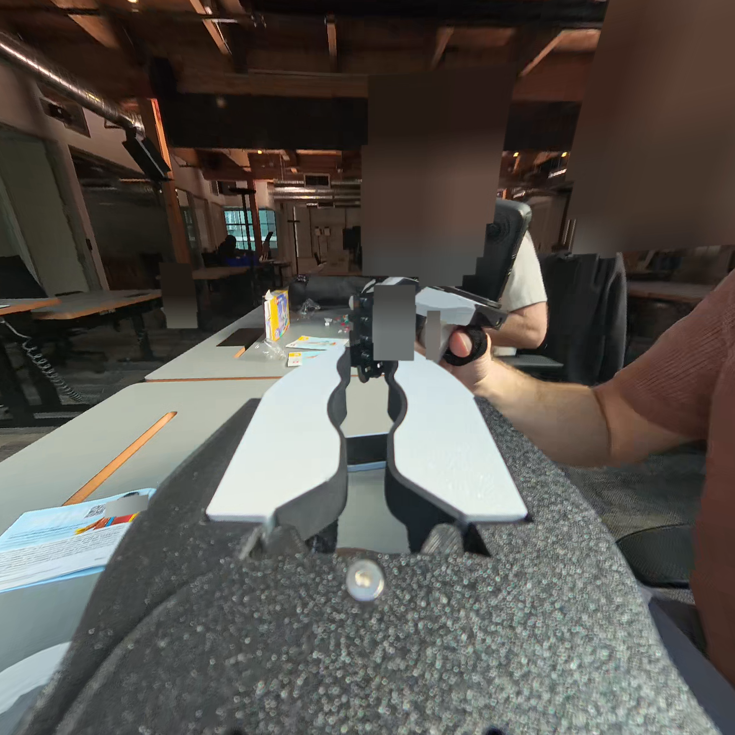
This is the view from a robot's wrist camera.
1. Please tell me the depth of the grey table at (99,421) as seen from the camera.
Approximately 54.9 cm.
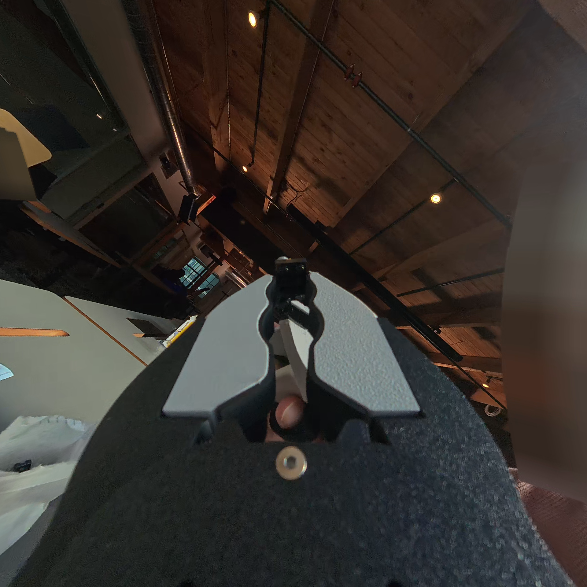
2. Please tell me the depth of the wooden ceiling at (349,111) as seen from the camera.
Approximately 265.7 cm.
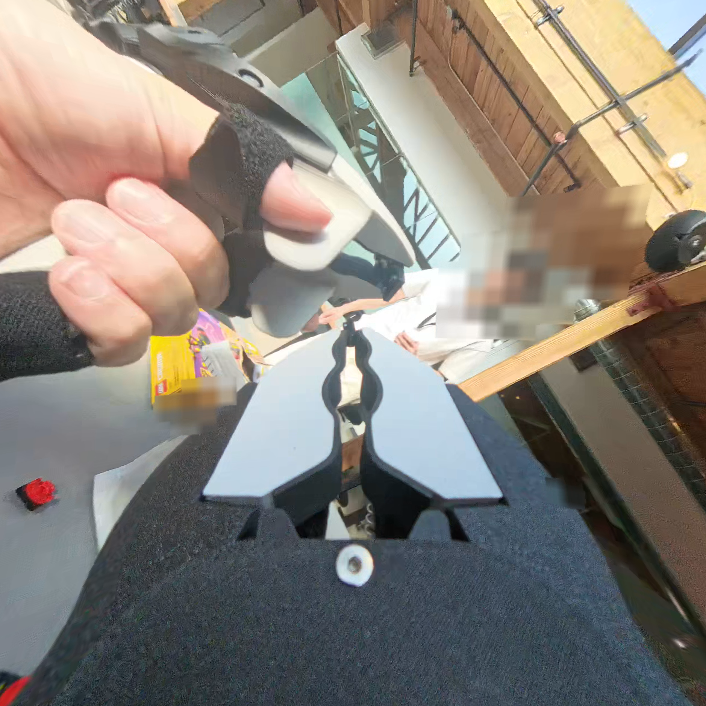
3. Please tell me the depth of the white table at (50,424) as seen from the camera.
Approximately 21.4 cm.
